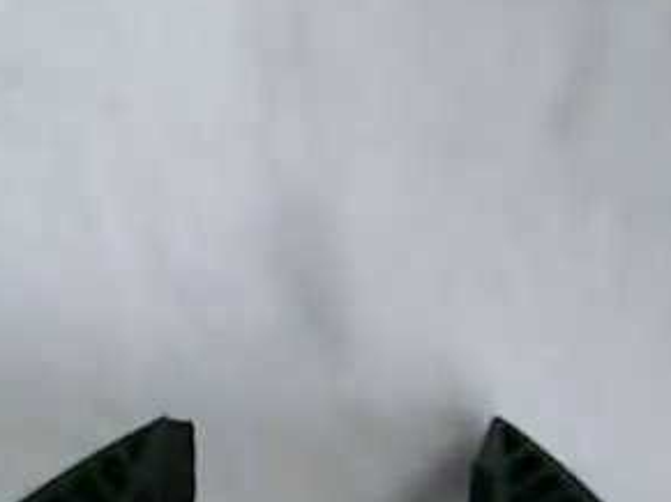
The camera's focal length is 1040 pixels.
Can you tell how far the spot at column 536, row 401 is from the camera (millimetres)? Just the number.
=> 129
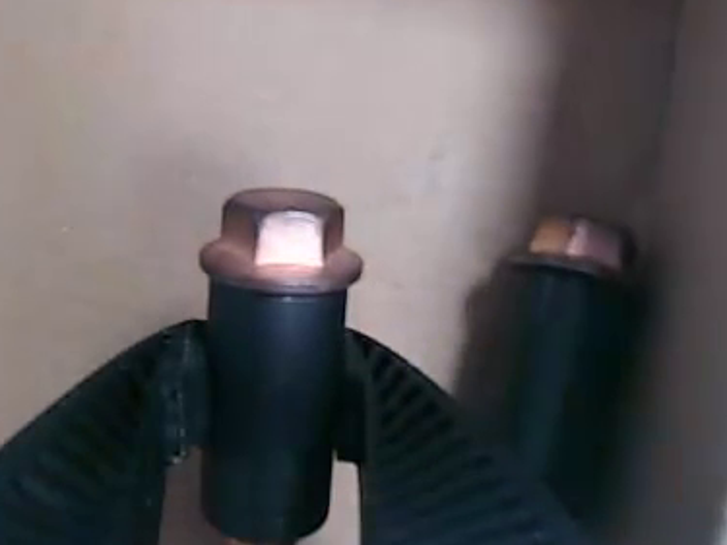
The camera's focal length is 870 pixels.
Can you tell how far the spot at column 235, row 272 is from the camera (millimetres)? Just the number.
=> 120
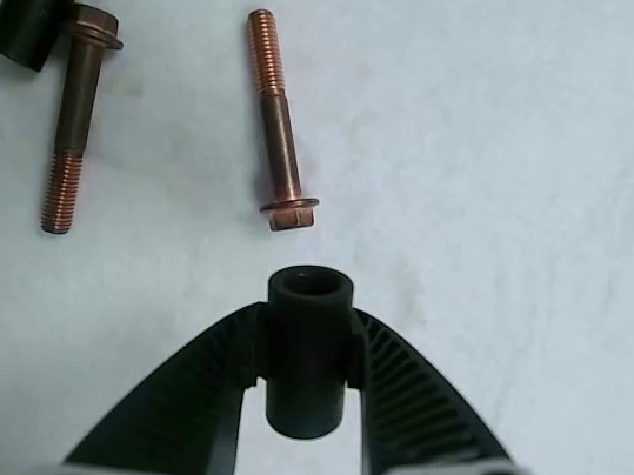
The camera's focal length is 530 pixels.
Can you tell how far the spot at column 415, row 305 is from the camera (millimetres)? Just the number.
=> 197
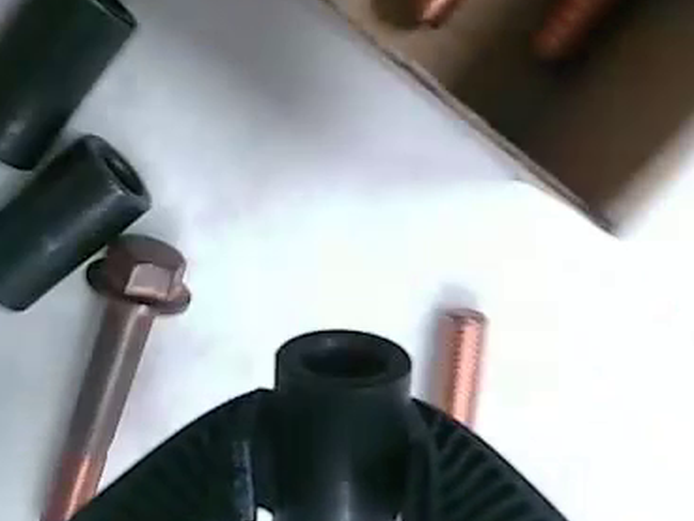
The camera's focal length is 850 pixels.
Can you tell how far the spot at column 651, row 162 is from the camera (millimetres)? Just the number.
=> 111
